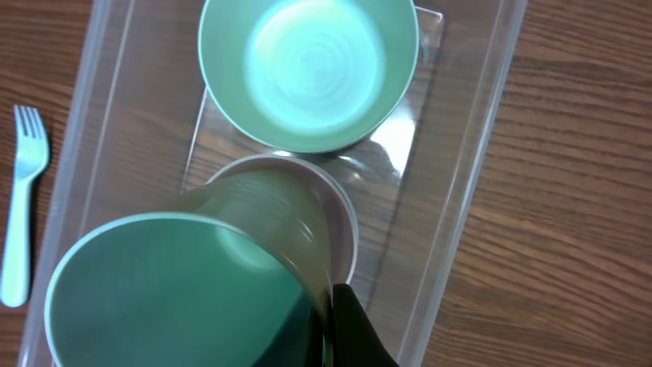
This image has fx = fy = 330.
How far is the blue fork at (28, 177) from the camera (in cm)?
26.4
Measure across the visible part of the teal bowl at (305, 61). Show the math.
Physical size ≈ 11.4 cm
Opposite edges: (203, 76), (412, 76)
Apparent size = 412 − 203 = 209 px
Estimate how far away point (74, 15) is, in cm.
25.3
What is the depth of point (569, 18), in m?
0.23
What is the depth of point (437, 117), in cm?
23.8
